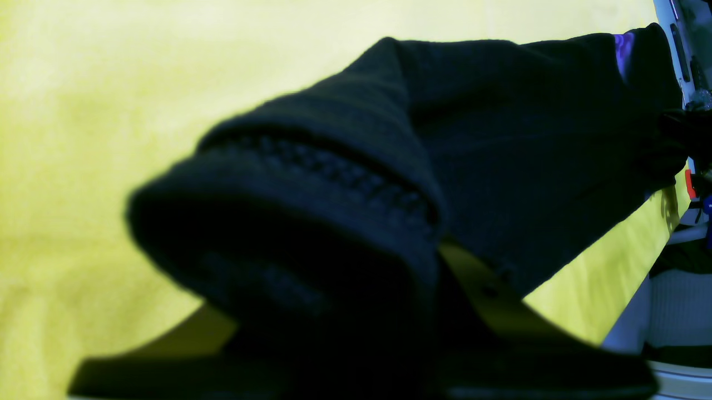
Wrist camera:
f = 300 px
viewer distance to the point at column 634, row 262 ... 319 mm
